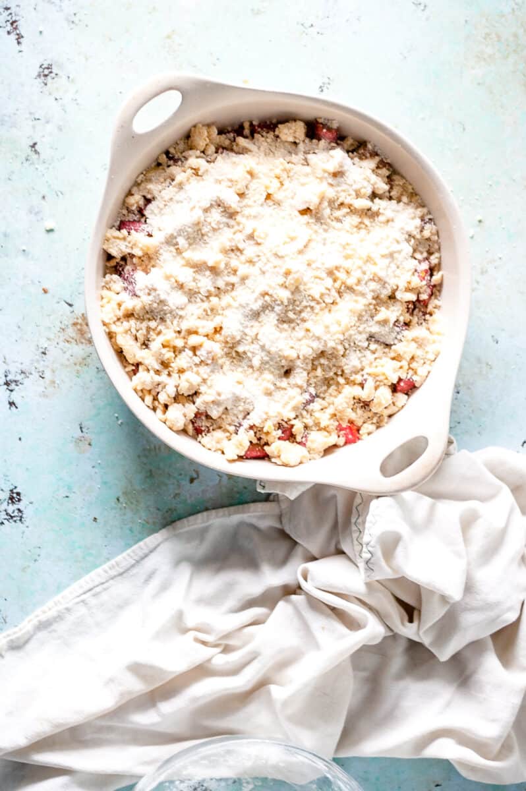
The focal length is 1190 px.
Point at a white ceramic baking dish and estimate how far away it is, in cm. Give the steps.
Pixel: (424, 409)
Opposite edges: (155, 76), (427, 475)
Apparent size = √((427 - 155)² + (475 - 76)²) = 483 px
Real size ≈ 31.0 cm
Depth = focal length × real size / apparent size = 1190 × 31.0 / 483 = 76.4 cm
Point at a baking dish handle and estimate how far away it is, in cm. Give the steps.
Pixel: (145, 95)
Opposite edges: (111, 146), (202, 78)
Apparent size = √((202 - 111)² + (146 - 78)²) = 114 px
Real size ≈ 7.1 cm
Depth = focal length × real size / apparent size = 1190 × 7.1 / 114 = 74.1 cm
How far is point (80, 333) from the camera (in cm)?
83.6
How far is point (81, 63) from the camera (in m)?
0.827
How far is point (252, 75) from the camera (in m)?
0.829
